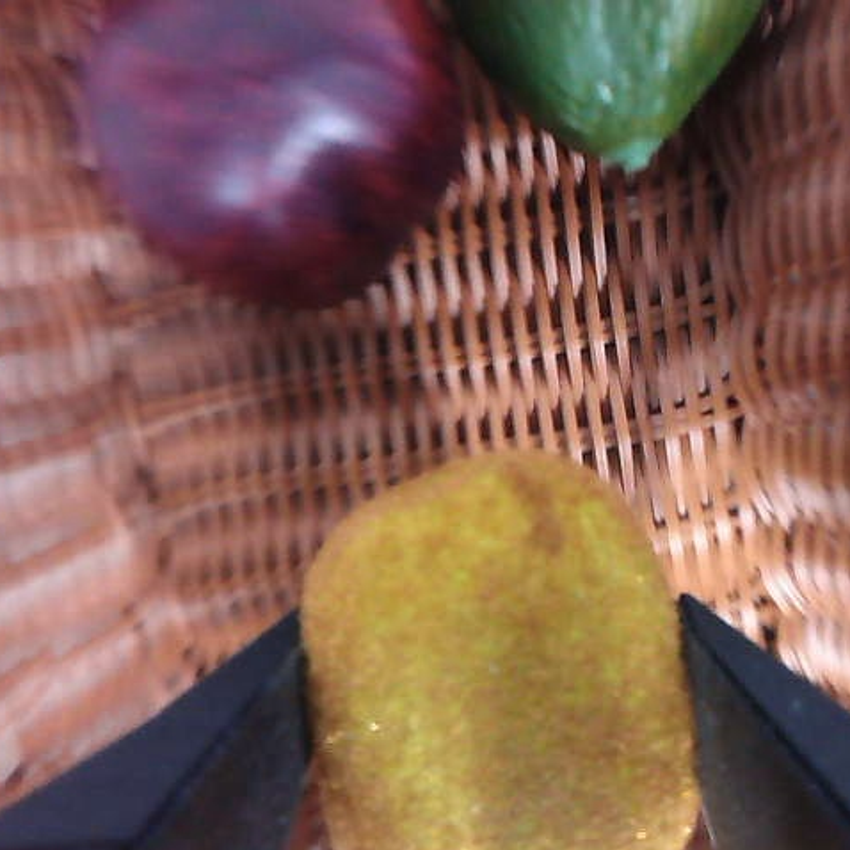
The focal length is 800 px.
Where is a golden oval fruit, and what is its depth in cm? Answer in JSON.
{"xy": [498, 676], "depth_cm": 9.2}
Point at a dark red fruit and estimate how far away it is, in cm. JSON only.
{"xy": [267, 132], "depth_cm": 11.6}
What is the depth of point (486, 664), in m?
0.093
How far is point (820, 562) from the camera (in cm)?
15.4
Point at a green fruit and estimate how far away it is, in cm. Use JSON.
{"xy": [614, 63], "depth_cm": 12.6}
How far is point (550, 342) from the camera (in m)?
0.172
